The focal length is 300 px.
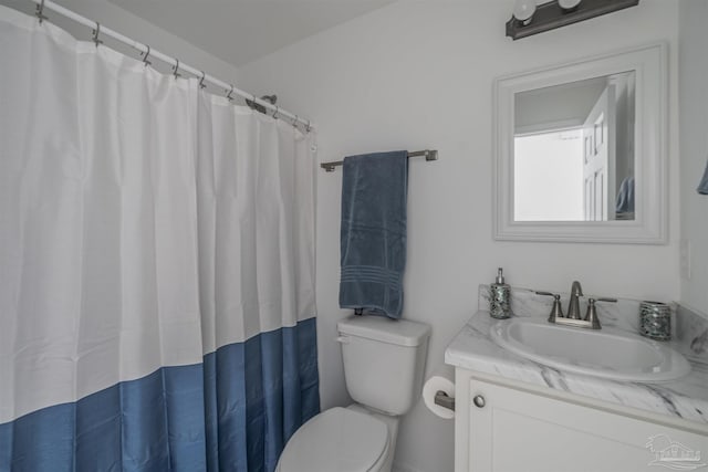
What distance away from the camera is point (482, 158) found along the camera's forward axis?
127cm

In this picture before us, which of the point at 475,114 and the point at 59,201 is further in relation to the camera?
the point at 475,114

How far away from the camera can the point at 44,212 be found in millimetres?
823

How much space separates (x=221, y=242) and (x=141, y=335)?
43 centimetres

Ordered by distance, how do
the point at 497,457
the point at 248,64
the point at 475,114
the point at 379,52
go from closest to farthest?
the point at 497,457
the point at 475,114
the point at 379,52
the point at 248,64

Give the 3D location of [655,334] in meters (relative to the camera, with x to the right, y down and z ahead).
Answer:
(0.94, 0.31, 0.93)

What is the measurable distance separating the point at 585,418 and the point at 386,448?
0.70 metres

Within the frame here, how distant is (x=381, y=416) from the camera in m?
1.40

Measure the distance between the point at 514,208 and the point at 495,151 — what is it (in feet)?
0.81

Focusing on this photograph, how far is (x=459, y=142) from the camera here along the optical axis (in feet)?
4.33

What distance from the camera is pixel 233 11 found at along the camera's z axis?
5.01 ft

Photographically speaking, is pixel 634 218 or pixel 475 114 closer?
pixel 634 218

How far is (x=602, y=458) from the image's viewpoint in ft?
2.25

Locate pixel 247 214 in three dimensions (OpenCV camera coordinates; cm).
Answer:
(-49, -10, 137)

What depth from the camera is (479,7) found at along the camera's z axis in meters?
1.28

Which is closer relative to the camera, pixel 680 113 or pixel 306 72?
pixel 680 113

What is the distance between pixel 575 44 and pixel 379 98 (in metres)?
0.81

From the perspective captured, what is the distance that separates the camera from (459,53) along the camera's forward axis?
4.33ft

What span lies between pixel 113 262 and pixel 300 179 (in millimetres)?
944

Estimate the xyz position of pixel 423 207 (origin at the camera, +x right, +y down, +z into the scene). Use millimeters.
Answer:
(328, -136, 1415)

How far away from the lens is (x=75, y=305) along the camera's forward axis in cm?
86

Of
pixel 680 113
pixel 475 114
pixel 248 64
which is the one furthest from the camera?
pixel 248 64

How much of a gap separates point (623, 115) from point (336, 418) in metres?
1.61
